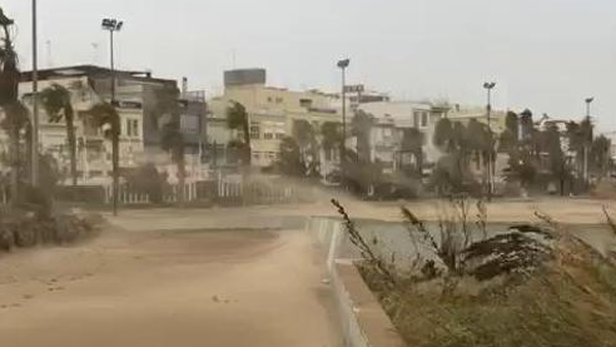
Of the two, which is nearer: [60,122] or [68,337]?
[68,337]

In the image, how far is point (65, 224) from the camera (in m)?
30.6

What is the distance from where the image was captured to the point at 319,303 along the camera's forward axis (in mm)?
14780

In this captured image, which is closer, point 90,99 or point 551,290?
point 551,290

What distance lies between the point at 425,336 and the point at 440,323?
7.6 inches

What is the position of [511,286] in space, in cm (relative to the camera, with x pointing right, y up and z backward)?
(153, -85, -844)

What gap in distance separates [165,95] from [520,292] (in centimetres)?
6895

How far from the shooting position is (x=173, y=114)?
73.3 m

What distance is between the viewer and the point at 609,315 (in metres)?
4.52

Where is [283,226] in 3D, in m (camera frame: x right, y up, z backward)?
(-0.84, -1.82, -38.82)

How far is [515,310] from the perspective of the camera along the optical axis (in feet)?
20.3

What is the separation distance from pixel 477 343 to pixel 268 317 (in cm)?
737

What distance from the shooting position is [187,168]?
70.0m

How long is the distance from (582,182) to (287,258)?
191 feet

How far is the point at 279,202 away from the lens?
2393 inches

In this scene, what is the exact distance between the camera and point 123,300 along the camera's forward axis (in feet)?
50.2

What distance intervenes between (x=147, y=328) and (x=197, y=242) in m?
19.3

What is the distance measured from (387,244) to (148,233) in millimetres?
19398

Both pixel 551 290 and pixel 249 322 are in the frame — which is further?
pixel 249 322

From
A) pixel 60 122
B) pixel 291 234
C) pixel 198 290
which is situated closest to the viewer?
pixel 198 290

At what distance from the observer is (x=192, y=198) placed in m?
62.0

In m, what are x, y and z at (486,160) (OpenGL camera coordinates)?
(12.06, 0.84, -76.32)

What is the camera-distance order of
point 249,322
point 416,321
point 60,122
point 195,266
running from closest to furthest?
point 416,321 → point 249,322 → point 195,266 → point 60,122
